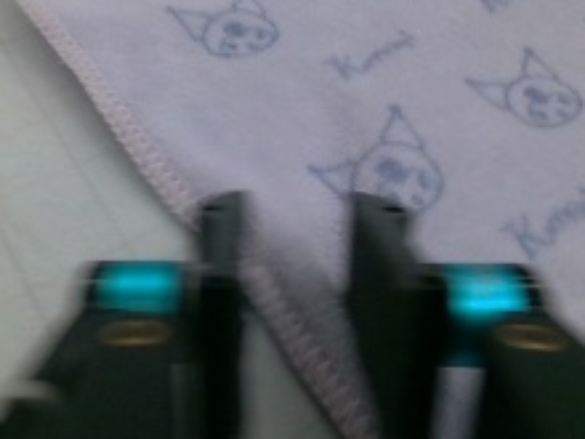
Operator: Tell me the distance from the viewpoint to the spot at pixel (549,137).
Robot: about 141 mm
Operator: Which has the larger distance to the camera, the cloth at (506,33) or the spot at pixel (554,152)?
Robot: the cloth at (506,33)
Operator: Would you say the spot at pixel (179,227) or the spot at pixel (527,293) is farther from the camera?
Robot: the spot at pixel (179,227)
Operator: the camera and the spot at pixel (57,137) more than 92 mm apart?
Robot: yes
